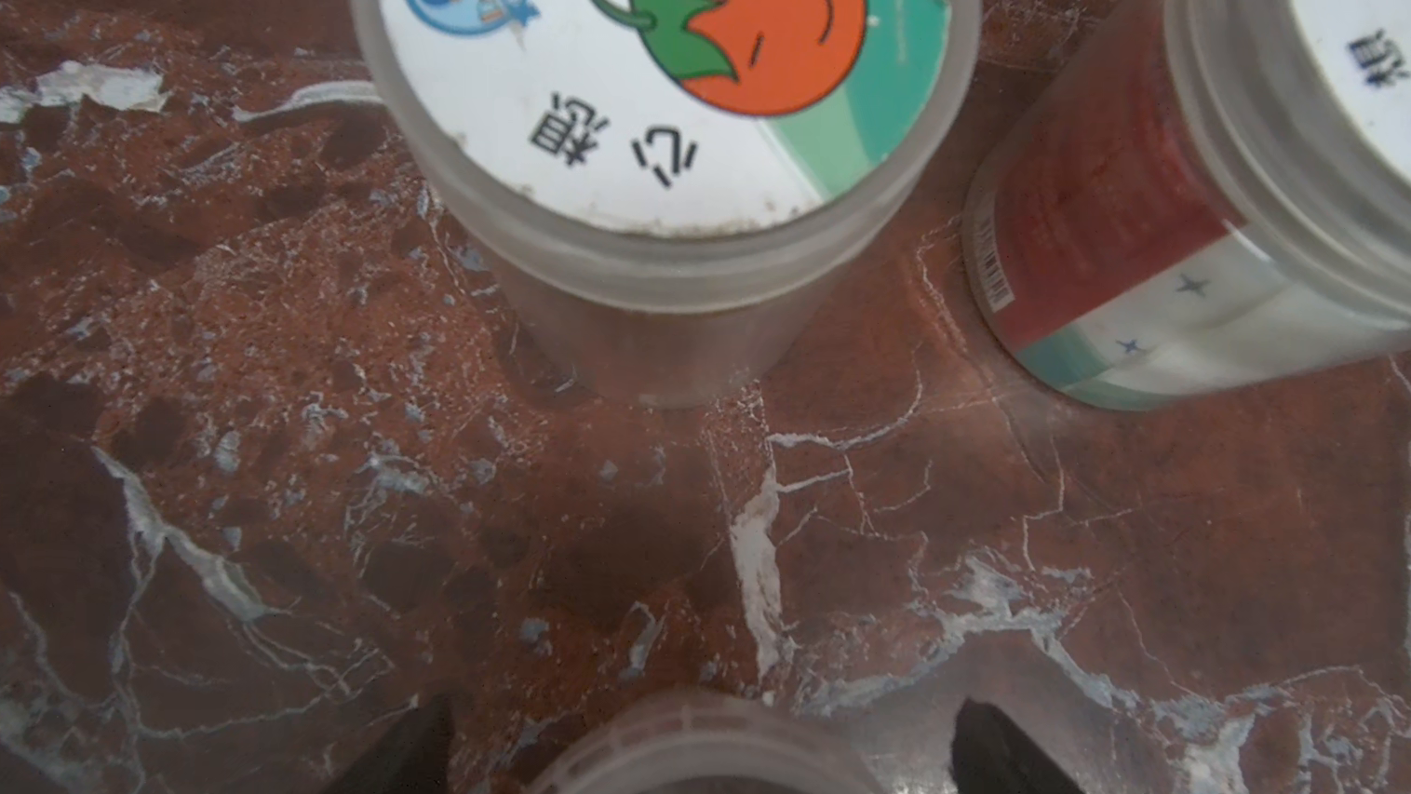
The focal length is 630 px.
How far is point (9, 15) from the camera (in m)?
0.166
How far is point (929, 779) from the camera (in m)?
0.144
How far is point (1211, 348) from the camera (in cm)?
11.9
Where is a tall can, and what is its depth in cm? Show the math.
Location: (666, 24)
Opposite edges: (396, 117), (952, 117)
Apparent size = 952 - 396 = 556 px
Actual size: about 7.0 cm
Depth = focal length * actual size / apparent size = 630 * 7.0 / 556 = 7.9 cm
